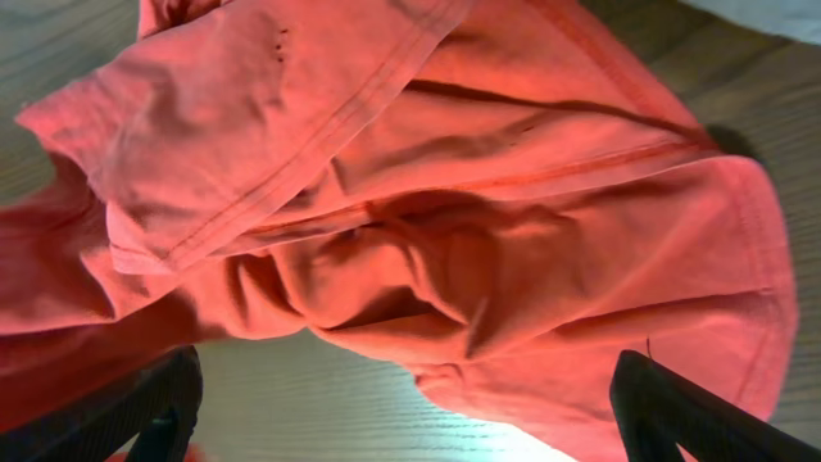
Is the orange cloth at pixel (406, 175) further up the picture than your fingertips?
Yes.
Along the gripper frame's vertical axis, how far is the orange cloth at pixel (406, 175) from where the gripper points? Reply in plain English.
Roughly 0.012 m up.
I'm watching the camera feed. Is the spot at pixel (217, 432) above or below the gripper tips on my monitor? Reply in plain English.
The spot at pixel (217, 432) appears below the gripper tips in the shot.
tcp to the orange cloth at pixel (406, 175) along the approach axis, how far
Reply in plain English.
Looks like 0.118 m.
